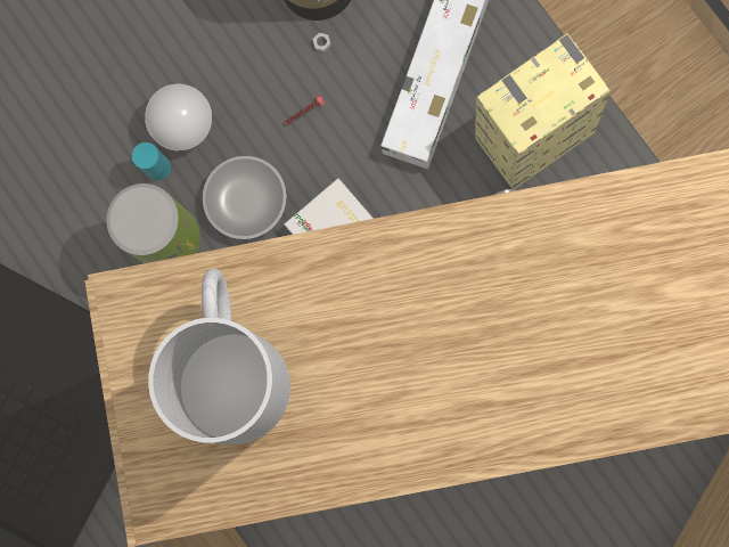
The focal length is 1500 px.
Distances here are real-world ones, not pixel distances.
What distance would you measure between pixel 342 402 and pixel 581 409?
0.162 metres

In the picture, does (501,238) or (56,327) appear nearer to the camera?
(501,238)

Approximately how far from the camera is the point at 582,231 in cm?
103.0

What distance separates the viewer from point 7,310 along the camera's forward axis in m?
1.474

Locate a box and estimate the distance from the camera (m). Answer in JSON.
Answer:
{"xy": [540, 111], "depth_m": 1.299}

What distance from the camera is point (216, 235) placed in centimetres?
148.1

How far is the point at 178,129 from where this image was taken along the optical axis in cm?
143.6

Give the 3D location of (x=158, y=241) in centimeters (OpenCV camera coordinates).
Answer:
(-18.6, -2.9, 136.0)

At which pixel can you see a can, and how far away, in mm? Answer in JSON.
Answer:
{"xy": [152, 225], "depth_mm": 1362}

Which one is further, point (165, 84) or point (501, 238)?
point (165, 84)

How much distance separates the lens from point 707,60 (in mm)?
2177

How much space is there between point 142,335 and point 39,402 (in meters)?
0.455

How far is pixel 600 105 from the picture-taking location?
1337 millimetres

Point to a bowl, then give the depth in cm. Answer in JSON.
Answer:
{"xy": [244, 197], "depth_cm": 148.0}

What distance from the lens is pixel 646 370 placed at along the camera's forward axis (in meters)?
1.015

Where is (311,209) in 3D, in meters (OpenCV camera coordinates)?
(-0.051, -0.062, 1.450)

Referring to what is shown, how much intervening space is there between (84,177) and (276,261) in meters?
0.512

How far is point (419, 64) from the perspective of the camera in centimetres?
144.9

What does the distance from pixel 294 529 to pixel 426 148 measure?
0.386 meters
